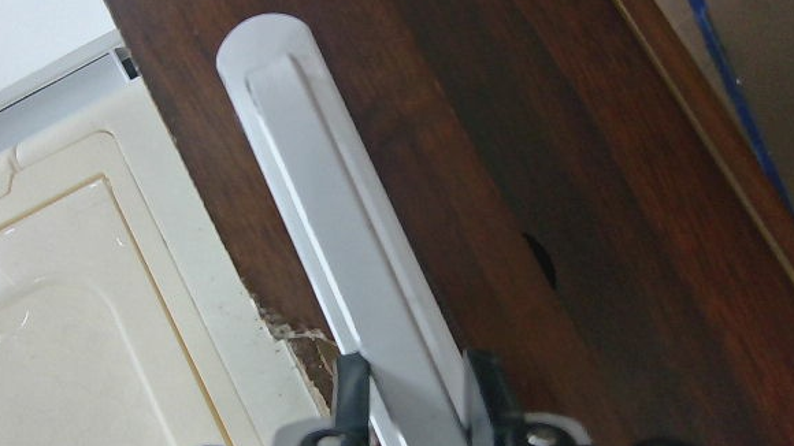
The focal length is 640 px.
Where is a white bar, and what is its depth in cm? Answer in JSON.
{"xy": [377, 300], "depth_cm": 15.2}
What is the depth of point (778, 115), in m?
0.235
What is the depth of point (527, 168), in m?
0.265
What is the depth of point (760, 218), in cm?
25.5
